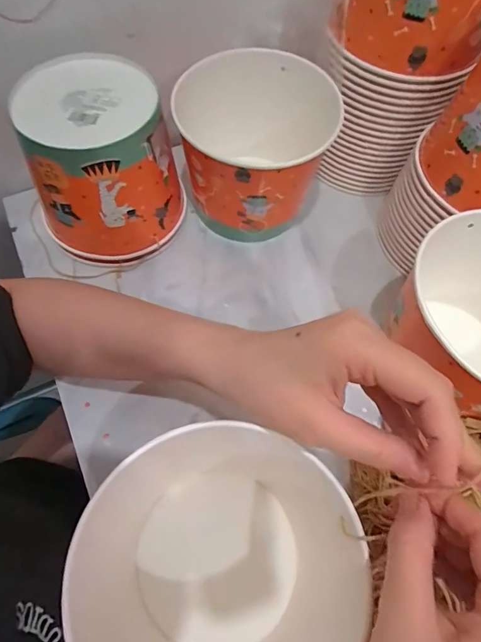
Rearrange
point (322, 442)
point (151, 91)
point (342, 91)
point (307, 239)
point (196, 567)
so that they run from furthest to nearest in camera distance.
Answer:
point (307, 239) > point (342, 91) > point (151, 91) > point (196, 567) > point (322, 442)

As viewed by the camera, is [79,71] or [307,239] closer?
[79,71]

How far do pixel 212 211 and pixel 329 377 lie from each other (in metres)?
0.295

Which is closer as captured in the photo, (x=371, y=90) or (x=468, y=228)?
(x=468, y=228)

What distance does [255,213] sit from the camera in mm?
434

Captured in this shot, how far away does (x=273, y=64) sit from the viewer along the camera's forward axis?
42.6 centimetres

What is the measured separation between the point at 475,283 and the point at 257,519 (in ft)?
0.969

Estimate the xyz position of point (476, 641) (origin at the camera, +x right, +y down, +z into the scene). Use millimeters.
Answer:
(94, 128, 172)

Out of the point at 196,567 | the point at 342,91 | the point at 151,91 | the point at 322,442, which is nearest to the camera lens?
the point at 322,442

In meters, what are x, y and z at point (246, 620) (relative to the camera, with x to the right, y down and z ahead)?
(0.004, 0.227, 0.321)

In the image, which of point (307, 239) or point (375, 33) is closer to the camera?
point (375, 33)

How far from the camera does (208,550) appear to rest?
13.50 inches

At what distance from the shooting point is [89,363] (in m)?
0.325

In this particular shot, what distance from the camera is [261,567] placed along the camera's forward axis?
1.098 ft

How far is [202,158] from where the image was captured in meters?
0.389

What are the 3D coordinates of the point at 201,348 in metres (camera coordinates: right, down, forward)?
(-0.025, 0.017, 0.262)

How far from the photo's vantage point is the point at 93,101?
0.380 meters

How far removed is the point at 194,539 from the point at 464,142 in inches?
15.74

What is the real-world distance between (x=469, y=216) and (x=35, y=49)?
0.449m

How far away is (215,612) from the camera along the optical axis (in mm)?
324

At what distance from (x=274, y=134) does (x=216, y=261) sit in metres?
0.169

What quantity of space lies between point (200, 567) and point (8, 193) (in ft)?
1.544

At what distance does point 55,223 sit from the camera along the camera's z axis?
433 millimetres
